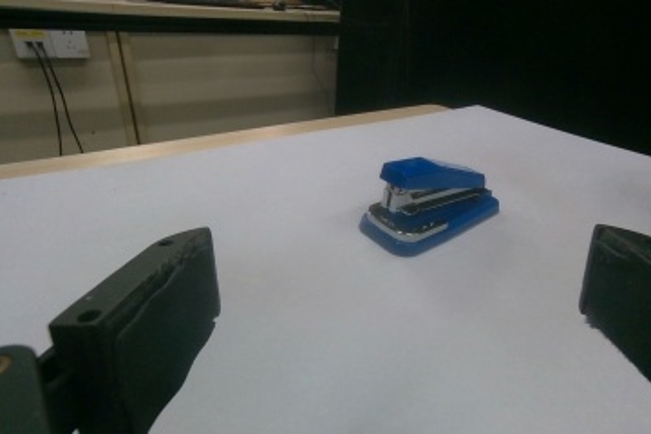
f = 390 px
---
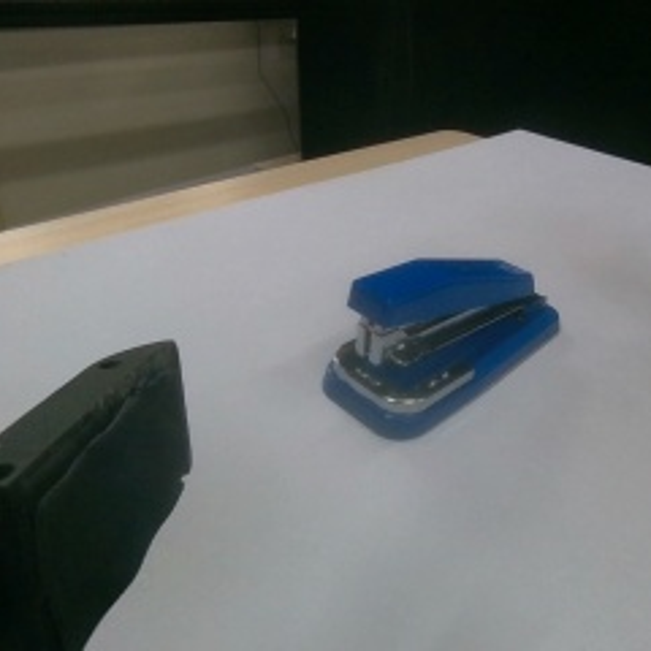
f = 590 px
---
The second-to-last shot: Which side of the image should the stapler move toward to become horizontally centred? left
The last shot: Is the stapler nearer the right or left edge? right
